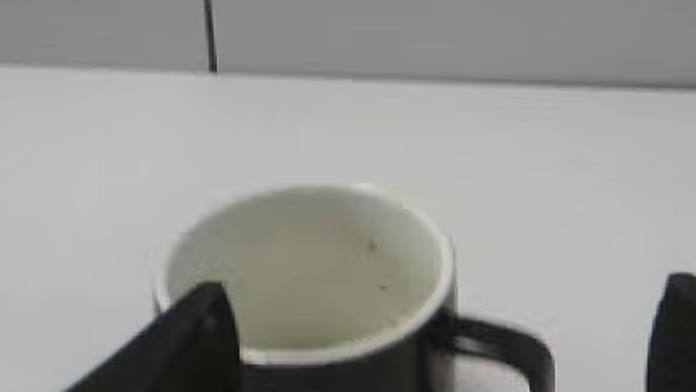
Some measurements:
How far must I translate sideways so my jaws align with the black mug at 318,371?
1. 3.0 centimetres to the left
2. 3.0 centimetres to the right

1. 3.0 centimetres to the left

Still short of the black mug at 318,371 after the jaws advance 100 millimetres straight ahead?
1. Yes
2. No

2. No

